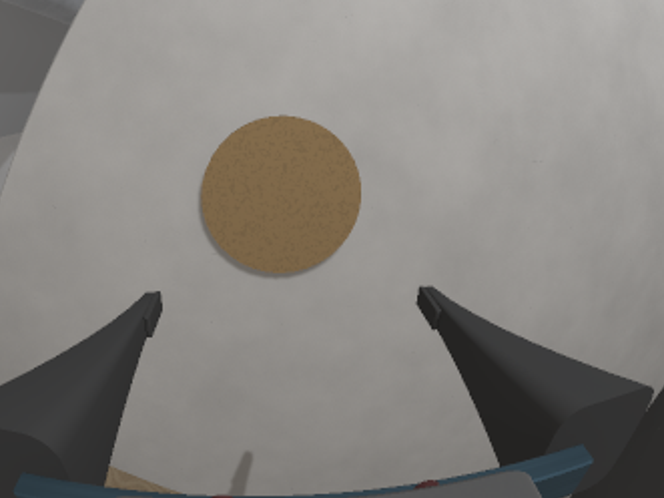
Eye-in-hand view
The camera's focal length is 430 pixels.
The coaster at column 281, row 193 is at a depth of 0.25 metres.
Seen from the camera, pixel column 55, row 33 lies further off than pixel column 329, row 129 by about 0.48 metres.
Pixel column 464, row 163 and pixel column 205, row 91 sit about 0.17 metres from each other.
distance from pixel column 329, row 129 to the coaster at column 281, row 193 is roughly 0.05 metres
Pixel column 313, row 1 lies at roughly 0.22 metres from the camera.
From the viewpoint of this photo, pixel column 464, row 163 is 0.27 metres away.
As the crow flies, pixel column 181, row 264 to pixel column 313, row 1 is 0.18 metres.
The distance between the lens and pixel column 205, row 91 is 0.22 metres.
